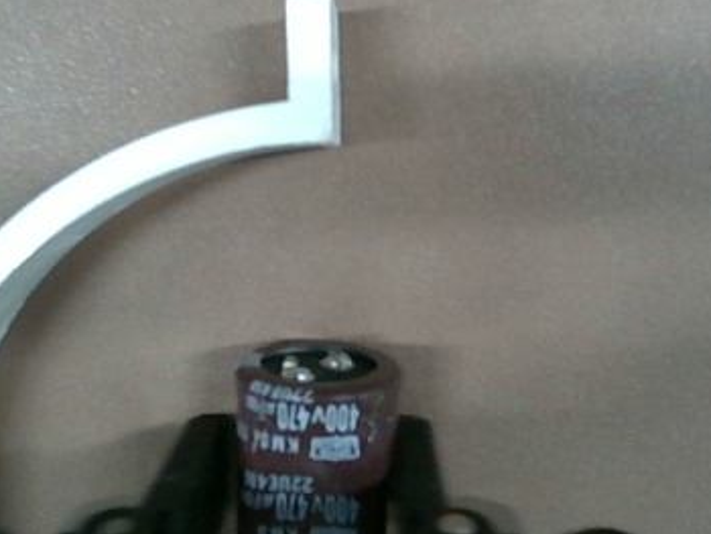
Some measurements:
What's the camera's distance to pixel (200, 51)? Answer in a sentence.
The estimated depth of pixel (200, 51) from the camera is 14.7 centimetres.
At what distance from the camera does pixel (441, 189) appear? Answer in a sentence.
Measured from the camera, pixel (441, 189) is 15.2 centimetres away.
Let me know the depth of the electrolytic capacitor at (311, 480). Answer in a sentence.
Seen from the camera, the electrolytic capacitor at (311, 480) lies at a depth of 13.4 centimetres.
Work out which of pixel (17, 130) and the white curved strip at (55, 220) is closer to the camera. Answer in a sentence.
Looking at pixel (17, 130) and the white curved strip at (55, 220), the camera sits closer to the white curved strip at (55, 220).
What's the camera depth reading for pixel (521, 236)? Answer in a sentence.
Pixel (521, 236) lies at roughly 15.4 centimetres from the camera.
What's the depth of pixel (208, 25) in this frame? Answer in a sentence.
Seen from the camera, pixel (208, 25) lies at a depth of 14.6 centimetres.
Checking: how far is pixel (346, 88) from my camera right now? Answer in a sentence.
The range from the camera to pixel (346, 88) is 14.8 centimetres.
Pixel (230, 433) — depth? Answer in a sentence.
The camera is separated from pixel (230, 433) by 16.0 centimetres.
